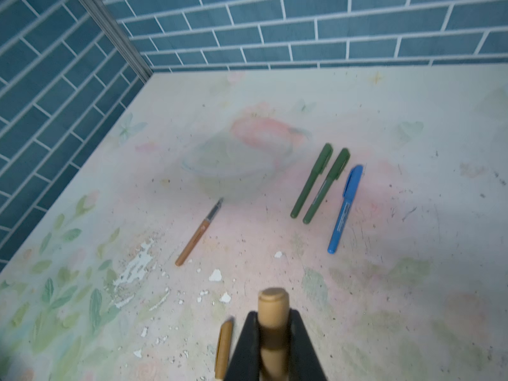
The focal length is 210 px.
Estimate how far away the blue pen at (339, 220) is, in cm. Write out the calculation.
True size ≈ 13.8 cm
Edges: (329, 252), (358, 164)
Size in pixels = √((358 − 329)² + (252 − 164)²) = 93 px
Distance from the camera = focal length × true size ÷ size in pixels = 210 × 13.8 ÷ 93 = 31.2 cm
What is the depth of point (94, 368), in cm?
31.1
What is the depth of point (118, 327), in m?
0.328
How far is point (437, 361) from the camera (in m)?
0.222
